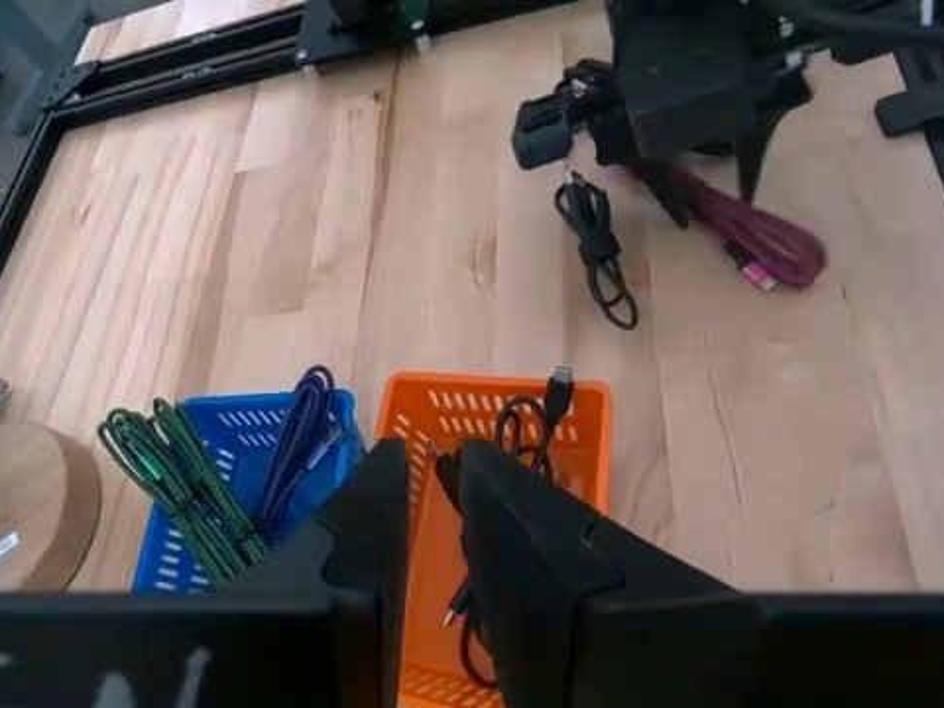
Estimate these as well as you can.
Which direction, right or left, gets the orange basket at (441,406) over to the blue basket at (236,421)?
Left
Does 30cm of forward motion undershoot the blue basket at (236,421), in terms of where the gripper's fingertips end up?
No
